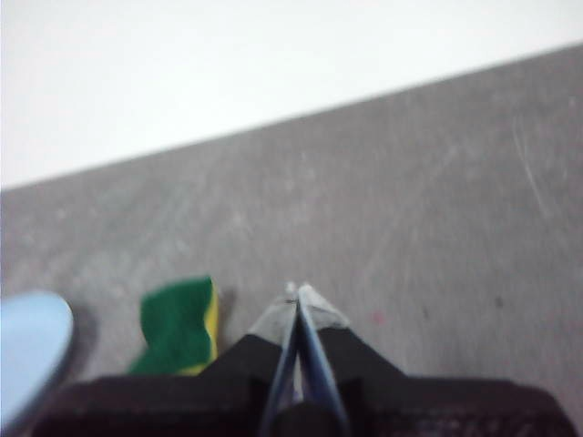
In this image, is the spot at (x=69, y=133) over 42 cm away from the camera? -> yep
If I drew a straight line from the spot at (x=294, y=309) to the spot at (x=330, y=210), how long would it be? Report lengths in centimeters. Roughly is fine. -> 36 cm
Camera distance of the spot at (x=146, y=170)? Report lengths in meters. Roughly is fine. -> 0.76 m
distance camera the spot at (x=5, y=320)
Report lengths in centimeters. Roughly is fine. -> 45 cm
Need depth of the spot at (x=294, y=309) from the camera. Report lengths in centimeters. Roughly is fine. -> 11 cm
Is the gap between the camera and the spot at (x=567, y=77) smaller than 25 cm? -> nope
